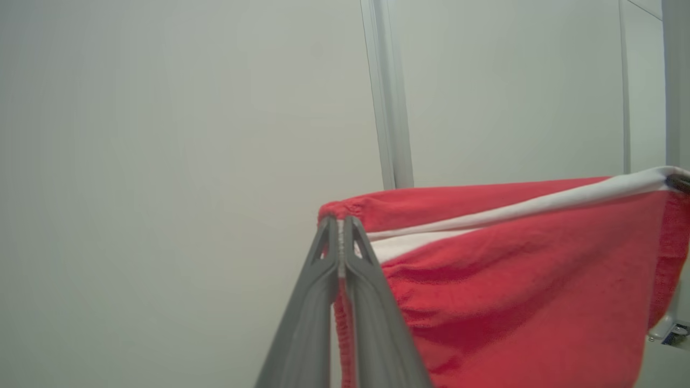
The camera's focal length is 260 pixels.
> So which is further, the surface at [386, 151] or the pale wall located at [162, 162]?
Looks like the surface at [386, 151].
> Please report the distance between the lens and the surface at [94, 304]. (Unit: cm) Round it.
I'd estimate 31 cm.
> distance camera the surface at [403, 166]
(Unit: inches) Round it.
The surface at [403, 166] sits about 21 in away.
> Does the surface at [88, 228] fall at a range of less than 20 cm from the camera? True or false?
False
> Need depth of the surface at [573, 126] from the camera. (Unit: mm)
Approximately 743 mm.
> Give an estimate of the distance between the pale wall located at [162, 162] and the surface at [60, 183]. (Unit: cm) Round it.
11 cm or so.
